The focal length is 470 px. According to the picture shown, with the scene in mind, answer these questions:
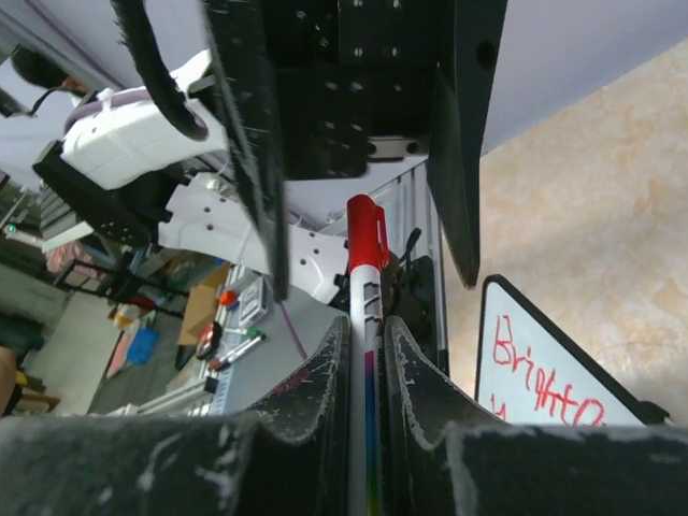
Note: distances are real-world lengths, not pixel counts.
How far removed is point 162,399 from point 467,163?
0.981 metres

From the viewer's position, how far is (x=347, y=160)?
0.686 feet

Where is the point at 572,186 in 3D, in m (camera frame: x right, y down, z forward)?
(0.277, -0.087, 0.539)

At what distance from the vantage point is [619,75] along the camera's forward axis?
621 millimetres

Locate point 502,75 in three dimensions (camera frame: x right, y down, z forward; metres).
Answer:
(0.227, -0.260, 0.646)

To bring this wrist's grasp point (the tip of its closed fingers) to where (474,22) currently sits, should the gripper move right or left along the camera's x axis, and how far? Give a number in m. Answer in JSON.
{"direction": "right", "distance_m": 0.035}

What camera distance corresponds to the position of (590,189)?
0.518 metres

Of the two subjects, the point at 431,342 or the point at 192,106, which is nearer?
the point at 192,106

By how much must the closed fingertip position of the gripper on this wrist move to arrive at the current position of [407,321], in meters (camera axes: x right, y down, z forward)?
(0.071, 0.058, 0.425)

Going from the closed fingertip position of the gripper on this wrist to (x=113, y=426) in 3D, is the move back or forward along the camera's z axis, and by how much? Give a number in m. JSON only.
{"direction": "back", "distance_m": 0.113}

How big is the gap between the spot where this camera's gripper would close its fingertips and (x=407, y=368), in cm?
5.3

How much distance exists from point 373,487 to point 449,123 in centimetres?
12.4

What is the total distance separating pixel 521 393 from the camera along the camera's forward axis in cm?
32.3

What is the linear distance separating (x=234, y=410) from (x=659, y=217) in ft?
2.305

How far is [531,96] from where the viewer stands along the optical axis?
0.665 metres

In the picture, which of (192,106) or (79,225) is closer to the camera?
(192,106)

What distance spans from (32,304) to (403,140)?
519.8 centimetres

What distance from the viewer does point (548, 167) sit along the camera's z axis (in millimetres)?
584

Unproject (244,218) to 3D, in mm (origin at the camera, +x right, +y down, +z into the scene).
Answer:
(-102, -40, 493)

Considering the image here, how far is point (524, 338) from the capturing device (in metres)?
0.304

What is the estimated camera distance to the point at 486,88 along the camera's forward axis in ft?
0.512

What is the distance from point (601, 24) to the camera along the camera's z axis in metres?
0.572

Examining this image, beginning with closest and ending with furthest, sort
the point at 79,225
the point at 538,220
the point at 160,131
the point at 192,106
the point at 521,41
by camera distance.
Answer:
the point at 192,106 → the point at 160,131 → the point at 538,220 → the point at 521,41 → the point at 79,225

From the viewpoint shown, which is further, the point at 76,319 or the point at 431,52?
the point at 76,319

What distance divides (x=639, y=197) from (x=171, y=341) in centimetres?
331.5

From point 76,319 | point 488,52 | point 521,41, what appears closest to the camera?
point 488,52

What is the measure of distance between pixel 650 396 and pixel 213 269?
3073 mm
